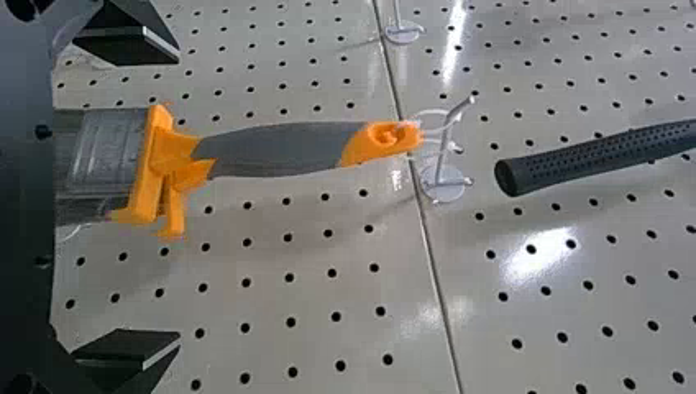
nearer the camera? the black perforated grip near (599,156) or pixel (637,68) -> The black perforated grip near (599,156).
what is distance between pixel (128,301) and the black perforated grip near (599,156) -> Approximately 312 mm.
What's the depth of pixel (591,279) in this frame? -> Approximately 236 mm.
